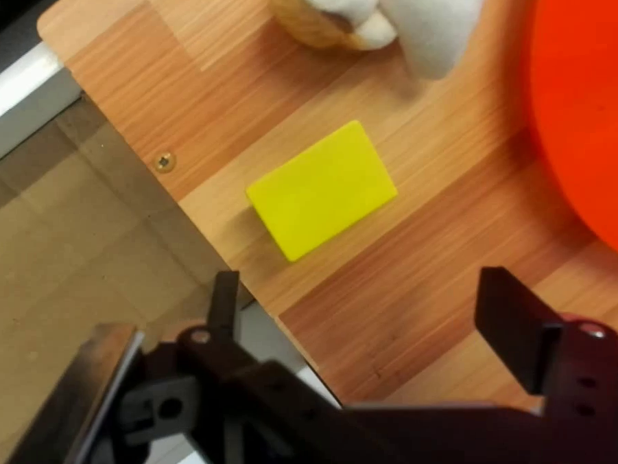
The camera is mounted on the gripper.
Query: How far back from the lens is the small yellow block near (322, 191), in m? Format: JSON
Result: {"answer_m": 0.149}
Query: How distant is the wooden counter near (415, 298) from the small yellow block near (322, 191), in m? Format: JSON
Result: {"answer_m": 0.073}
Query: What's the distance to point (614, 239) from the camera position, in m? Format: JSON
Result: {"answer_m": 0.193}
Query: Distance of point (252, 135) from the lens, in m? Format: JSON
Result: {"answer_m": 0.176}
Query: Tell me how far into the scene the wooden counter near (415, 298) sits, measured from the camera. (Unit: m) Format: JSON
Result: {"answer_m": 0.199}
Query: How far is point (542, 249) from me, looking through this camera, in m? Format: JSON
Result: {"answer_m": 0.204}
